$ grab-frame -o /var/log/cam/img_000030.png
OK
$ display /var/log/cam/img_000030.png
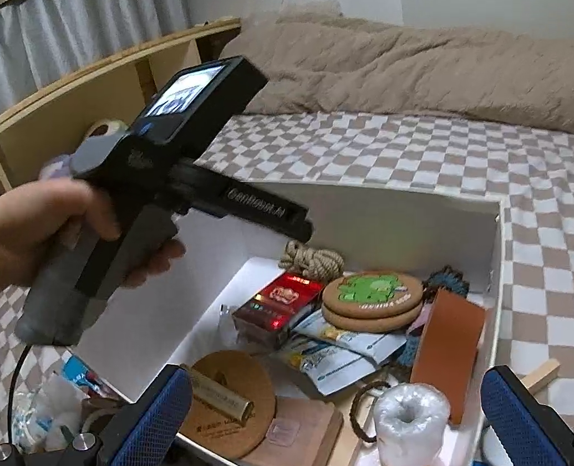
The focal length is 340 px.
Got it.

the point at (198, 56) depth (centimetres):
99.0
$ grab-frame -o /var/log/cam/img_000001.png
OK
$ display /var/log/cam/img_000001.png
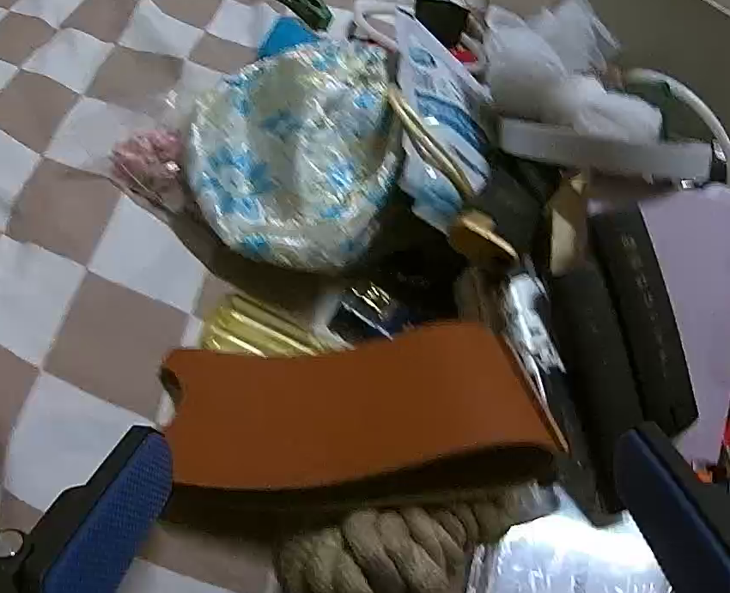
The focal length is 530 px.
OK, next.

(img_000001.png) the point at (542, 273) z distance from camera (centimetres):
16.7
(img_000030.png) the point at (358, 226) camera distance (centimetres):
34.6
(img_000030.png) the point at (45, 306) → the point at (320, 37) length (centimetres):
93.9
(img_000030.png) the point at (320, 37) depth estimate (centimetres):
85.5
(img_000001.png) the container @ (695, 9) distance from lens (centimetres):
18.4
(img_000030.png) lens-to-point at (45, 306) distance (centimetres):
15.4
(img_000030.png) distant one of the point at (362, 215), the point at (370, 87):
point at (370, 87)
